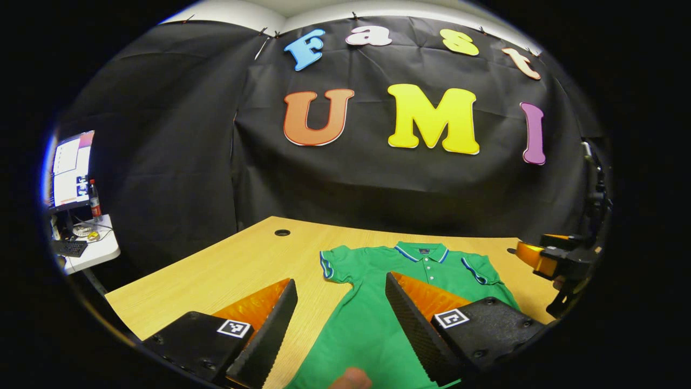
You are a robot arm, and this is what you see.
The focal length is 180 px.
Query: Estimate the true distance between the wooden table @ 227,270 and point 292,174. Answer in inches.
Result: 18.3in.
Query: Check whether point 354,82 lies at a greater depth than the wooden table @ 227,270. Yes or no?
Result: Yes.
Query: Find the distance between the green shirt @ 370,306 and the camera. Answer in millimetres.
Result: 237mm.
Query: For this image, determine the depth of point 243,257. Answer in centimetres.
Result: 35.4cm.
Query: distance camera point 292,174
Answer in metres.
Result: 0.652m.
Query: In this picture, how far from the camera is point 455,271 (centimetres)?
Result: 30.4cm.
